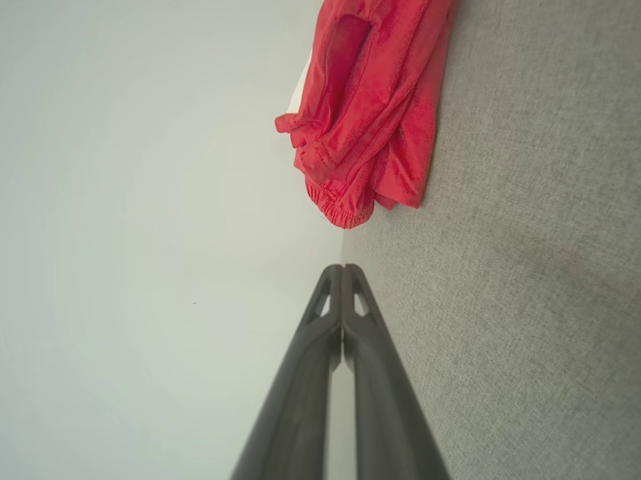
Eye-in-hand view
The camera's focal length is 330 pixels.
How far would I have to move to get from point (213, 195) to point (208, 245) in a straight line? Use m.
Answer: Around 0.091m.
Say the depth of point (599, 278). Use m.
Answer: Around 0.102m.
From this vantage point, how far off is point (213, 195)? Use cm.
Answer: Around 53.1cm.
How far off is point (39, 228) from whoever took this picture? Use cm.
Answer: Around 52.5cm.
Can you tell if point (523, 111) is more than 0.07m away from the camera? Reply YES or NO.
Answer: YES.
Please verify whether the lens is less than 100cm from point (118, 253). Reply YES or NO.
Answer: YES.
